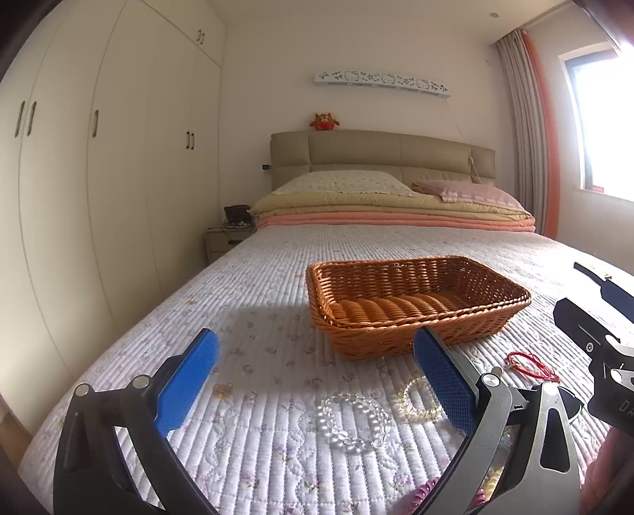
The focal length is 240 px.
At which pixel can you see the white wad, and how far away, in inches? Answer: not in the image
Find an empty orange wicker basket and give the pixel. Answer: (415, 301)
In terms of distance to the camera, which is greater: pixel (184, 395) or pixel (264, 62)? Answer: pixel (264, 62)
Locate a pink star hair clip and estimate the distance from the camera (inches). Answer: not in the image
